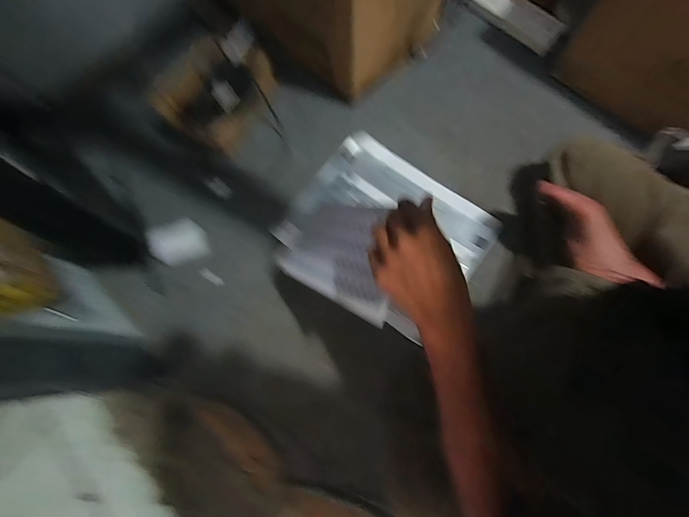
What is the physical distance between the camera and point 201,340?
560 millimetres

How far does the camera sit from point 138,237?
0.617 m

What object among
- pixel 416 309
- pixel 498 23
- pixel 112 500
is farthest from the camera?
pixel 498 23

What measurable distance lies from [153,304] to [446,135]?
2.229 ft

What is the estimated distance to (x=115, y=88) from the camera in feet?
2.290

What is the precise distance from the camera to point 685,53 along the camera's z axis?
52.8cm

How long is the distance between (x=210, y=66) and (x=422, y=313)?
0.678 m

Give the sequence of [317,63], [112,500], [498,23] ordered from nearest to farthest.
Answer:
[112,500]
[317,63]
[498,23]

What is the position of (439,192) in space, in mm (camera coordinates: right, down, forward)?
(189, -132, 655)

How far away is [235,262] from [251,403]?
0.824 feet

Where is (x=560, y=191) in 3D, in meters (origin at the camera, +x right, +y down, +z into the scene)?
(0.324, -0.101, 0.493)

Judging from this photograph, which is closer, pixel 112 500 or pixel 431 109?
pixel 112 500

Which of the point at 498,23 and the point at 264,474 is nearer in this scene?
the point at 264,474

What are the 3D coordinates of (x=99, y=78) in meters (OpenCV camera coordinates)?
(-0.514, -0.377, 0.690)

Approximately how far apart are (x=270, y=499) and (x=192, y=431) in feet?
0.543

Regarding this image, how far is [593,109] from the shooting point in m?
0.686

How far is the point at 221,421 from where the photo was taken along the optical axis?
21.47 inches

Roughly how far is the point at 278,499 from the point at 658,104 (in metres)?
0.948

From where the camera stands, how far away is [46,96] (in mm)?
630

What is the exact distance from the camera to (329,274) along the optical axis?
429 mm

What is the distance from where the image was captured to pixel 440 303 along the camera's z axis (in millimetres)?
301

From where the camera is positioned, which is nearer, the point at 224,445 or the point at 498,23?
the point at 224,445

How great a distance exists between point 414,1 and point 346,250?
503 millimetres
